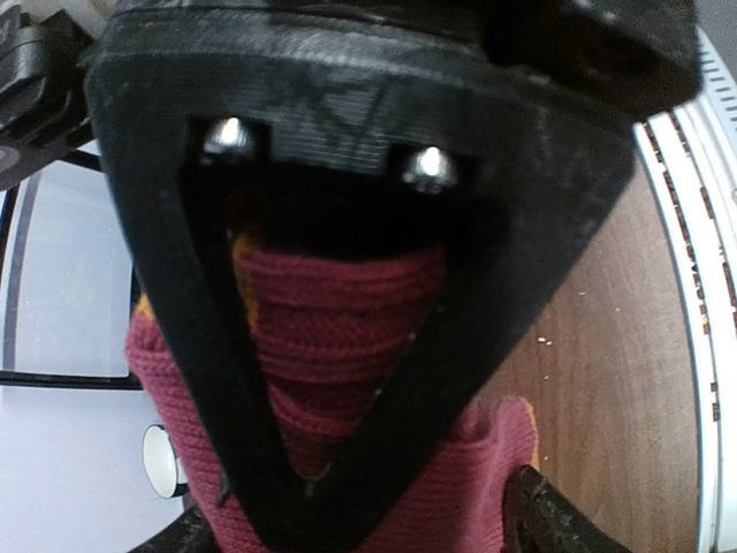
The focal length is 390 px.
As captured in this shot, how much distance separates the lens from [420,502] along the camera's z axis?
6.1cm

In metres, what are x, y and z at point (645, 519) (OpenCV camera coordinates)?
(0.221, 0.191, 0.230)

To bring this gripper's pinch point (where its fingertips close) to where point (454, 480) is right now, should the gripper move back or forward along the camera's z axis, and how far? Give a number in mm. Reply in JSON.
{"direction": "back", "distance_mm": 33}

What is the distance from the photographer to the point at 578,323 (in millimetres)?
291

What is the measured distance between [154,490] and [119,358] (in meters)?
0.211

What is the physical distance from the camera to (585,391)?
0.279 m

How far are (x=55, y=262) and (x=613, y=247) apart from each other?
2.215ft

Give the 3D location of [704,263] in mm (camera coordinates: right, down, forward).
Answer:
(266, -21, 239)

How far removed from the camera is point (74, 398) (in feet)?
1.451

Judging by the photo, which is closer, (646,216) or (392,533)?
(392,533)

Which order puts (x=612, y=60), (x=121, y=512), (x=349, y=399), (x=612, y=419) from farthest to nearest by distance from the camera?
(x=121, y=512) → (x=612, y=419) → (x=349, y=399) → (x=612, y=60)

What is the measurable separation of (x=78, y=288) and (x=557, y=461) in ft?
2.067

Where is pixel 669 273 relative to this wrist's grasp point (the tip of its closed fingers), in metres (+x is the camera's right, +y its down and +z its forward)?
(0.236, -0.065, 0.162)

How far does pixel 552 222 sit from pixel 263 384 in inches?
1.67

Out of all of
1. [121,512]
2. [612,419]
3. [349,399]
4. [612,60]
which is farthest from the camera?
[121,512]

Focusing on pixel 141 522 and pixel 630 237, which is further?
pixel 141 522

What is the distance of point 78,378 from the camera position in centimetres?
41.7

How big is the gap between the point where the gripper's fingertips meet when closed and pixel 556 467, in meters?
0.257

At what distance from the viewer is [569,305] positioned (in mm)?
298

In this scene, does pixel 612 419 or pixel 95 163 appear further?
pixel 95 163

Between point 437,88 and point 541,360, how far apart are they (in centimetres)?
30.9

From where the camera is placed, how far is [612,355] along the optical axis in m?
0.272

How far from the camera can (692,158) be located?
249mm

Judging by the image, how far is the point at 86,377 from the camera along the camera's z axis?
0.429 meters

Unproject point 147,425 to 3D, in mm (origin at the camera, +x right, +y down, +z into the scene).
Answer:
(-384, 228, 541)

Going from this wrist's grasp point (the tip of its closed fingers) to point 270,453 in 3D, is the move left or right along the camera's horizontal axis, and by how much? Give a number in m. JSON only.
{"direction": "left", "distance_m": 0.017}

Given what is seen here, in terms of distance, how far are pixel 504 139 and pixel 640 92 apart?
0.016 m
